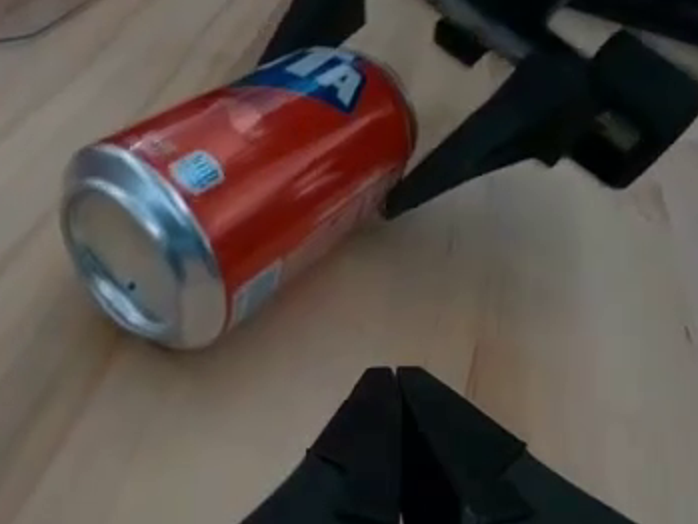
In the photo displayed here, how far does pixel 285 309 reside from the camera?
0.23 metres

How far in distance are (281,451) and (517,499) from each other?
5.20 inches

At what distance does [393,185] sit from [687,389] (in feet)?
0.43

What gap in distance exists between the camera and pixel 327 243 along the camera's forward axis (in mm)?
212

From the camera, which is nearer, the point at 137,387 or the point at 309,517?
the point at 309,517

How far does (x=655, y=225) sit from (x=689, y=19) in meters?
0.28

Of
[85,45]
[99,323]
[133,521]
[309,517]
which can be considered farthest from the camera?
[85,45]

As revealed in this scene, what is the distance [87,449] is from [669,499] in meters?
0.18

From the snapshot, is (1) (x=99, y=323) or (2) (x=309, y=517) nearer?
(2) (x=309, y=517)

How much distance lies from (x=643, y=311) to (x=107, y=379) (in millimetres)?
209

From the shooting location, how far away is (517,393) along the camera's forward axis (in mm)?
222

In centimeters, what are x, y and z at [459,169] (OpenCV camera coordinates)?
(3.9, -3.3, 23.2)

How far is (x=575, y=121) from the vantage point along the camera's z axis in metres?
0.23

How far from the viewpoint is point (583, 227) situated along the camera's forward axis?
303 millimetres

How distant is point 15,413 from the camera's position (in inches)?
6.90

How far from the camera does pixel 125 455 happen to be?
0.571 ft

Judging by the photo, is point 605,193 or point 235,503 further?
point 605,193

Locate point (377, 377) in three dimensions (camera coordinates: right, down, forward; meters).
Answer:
(0.004, 0.018, 0.101)

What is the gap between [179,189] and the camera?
0.16 m

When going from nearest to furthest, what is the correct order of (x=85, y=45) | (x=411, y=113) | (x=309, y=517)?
(x=309, y=517) < (x=411, y=113) < (x=85, y=45)

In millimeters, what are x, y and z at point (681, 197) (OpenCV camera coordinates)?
(172, -34, 343)

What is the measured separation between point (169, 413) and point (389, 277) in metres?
0.10

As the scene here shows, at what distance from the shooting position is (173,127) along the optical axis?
17.9 centimetres
